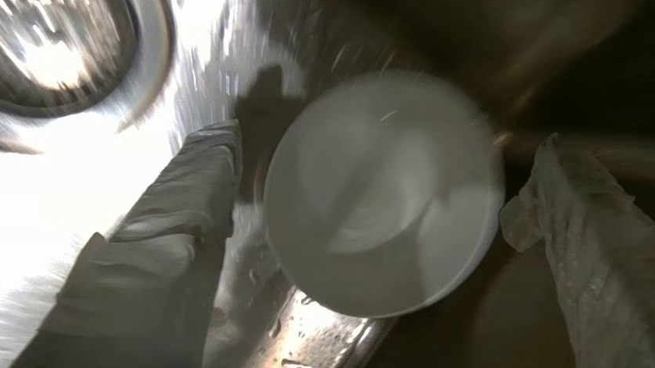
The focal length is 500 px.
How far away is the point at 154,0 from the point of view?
24.9cm

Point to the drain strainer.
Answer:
[44, 36]

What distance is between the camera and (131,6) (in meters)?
0.248

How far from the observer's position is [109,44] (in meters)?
0.252

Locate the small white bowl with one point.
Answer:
(385,191)

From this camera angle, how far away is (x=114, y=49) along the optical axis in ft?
0.829
